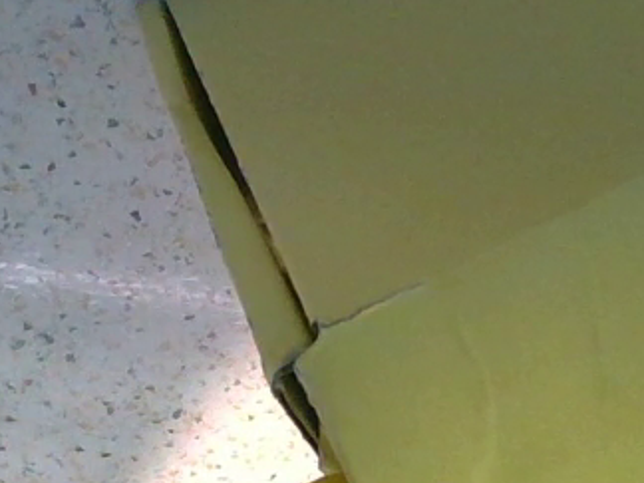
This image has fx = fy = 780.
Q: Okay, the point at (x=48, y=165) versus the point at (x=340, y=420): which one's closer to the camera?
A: the point at (x=340, y=420)
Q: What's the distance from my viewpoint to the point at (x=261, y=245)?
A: ~10.1 centimetres
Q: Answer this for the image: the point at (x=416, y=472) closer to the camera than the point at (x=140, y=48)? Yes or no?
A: yes
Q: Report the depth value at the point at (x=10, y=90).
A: ~18.9 centimetres
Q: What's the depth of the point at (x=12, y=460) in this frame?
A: ~23.5 centimetres
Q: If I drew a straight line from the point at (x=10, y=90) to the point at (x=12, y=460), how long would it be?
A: ~11.3 centimetres
